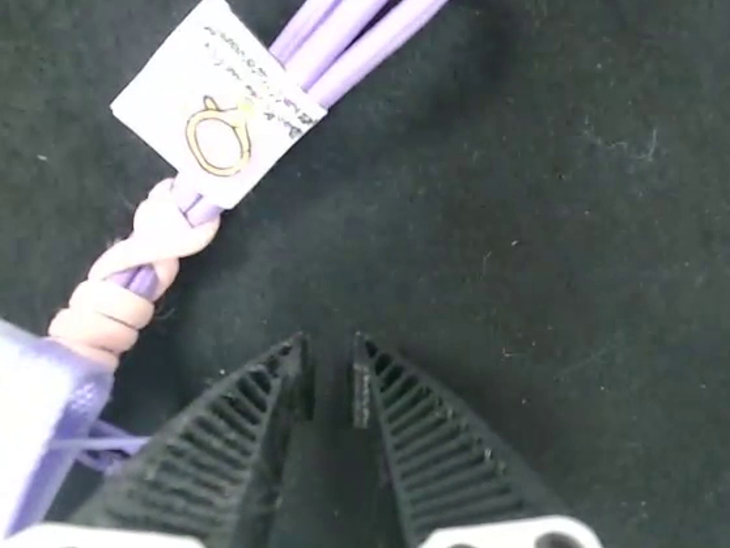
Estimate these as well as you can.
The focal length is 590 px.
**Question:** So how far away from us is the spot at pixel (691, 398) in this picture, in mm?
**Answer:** Approx. 157 mm

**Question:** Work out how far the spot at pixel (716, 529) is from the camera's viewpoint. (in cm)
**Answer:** Approx. 15.8 cm

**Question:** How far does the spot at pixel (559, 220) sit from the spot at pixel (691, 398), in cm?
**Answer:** Approx. 5.9 cm

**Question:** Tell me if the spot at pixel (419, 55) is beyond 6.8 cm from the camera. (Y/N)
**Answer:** Y

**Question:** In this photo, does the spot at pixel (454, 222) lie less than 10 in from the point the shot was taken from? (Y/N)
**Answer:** Y

